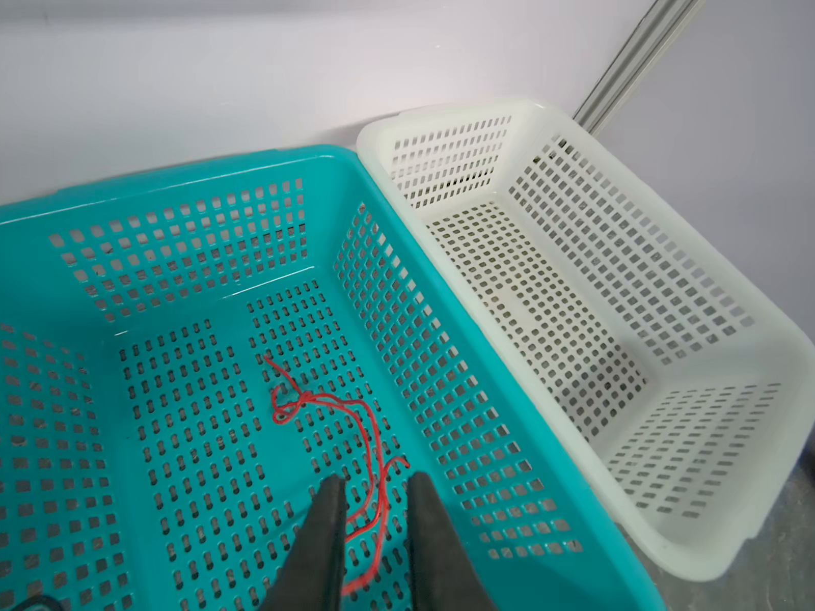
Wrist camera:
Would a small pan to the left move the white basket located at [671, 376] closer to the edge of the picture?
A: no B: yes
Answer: B: yes
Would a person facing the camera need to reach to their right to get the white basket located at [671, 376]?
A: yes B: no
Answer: B: no
